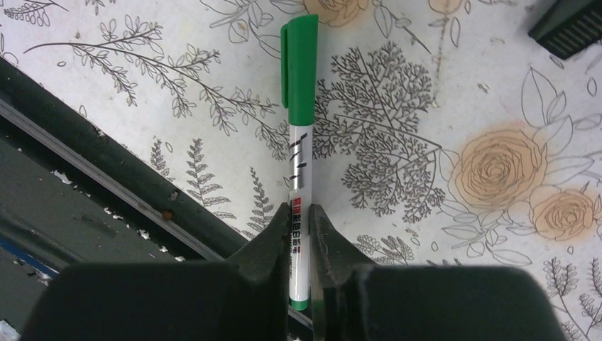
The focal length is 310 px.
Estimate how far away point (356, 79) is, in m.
0.129
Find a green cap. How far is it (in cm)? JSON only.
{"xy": [299, 31], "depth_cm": 11.4}
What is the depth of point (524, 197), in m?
0.142
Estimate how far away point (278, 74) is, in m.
0.131
